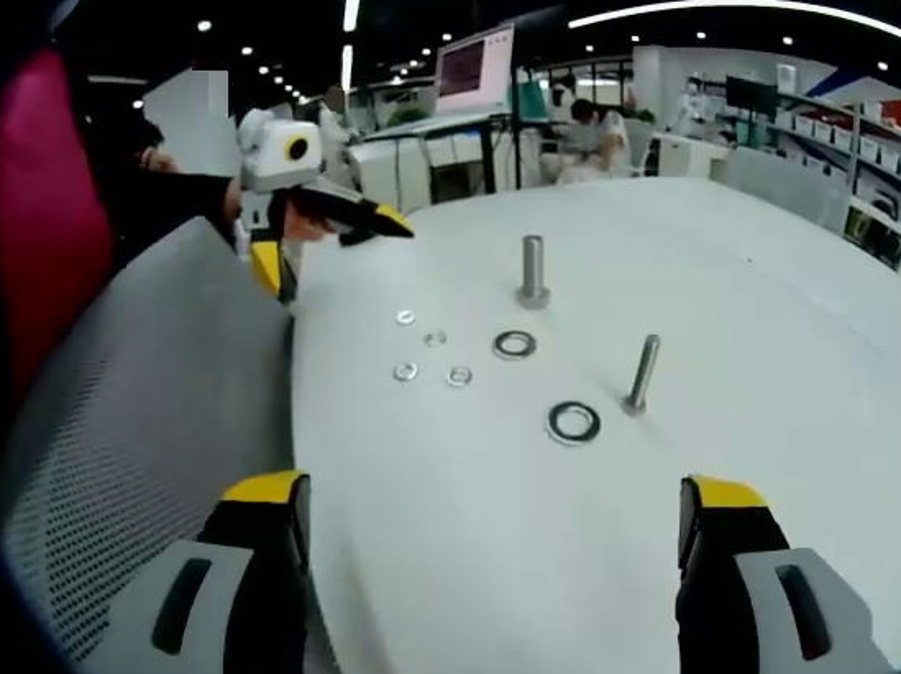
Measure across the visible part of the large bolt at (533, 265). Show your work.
Physical span ≈ 6.9 cm
Edge pixels: (533, 235), (533, 309)
Span in pixels = 309 − 235 = 74 px
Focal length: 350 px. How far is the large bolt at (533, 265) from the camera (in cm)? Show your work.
Depth = focal length × physical span / span in pixels = 350 × 6.9 / 74 = 32.6 cm
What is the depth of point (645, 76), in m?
3.33
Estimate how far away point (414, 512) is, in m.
0.17
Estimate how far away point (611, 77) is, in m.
3.71
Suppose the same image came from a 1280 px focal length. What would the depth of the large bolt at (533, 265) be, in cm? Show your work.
Depth = focal length × physical span / span in pixels = 1280 × 6.9 / 74 = 119.4 cm
